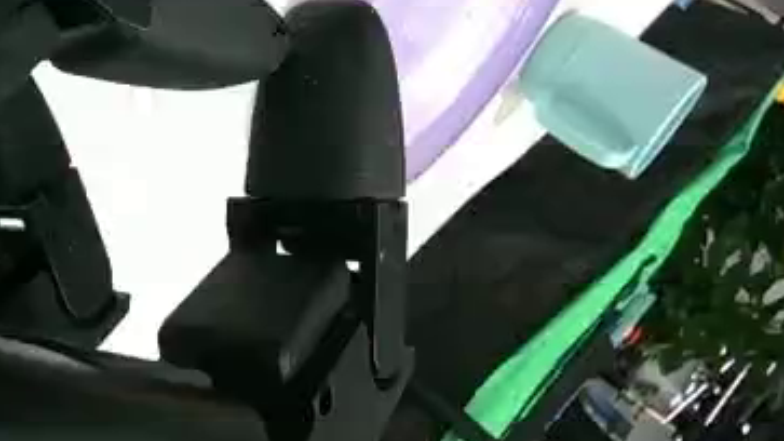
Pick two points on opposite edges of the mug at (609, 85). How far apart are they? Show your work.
Real size ~ 8.0 cm
Opposite edges: (570, 150), (637, 39)
Size in the image = sqrt((637 - 570)**2 + (150 - 39)**2) = 130 px
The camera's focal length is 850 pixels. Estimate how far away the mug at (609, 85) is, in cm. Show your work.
Depth = focal length * real size / size in the image = 850 * 8.0 / 130 = 52.3 cm
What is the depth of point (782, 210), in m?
3.94
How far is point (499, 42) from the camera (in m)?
0.44
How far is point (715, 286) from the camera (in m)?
4.24
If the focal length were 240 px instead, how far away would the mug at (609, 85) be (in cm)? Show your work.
Depth = focal length * real size / size in the image = 240 * 8.0 / 130 = 14.8 cm
